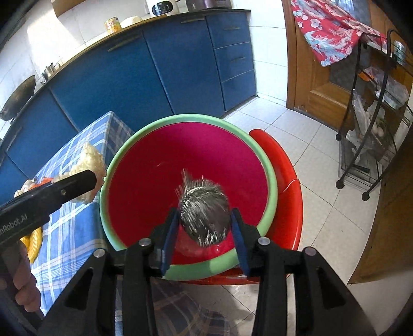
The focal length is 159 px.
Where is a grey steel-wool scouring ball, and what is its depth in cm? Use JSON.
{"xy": [205, 214], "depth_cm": 10.5}
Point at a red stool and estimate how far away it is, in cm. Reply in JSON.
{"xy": [289, 197], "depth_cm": 19.2}
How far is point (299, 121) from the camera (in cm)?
95.3
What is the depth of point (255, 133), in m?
0.29
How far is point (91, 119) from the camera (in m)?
0.55
